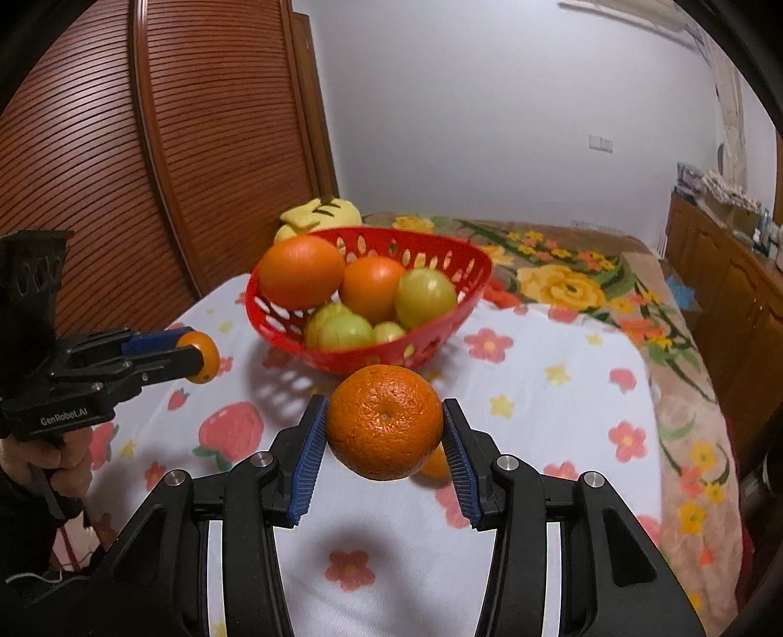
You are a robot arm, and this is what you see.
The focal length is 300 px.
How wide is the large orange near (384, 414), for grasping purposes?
4.2cm or so.

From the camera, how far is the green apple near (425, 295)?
Looks like 26.5cm.

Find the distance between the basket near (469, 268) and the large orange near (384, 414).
Close to 24.1cm.

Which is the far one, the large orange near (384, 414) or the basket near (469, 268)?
The basket is further.

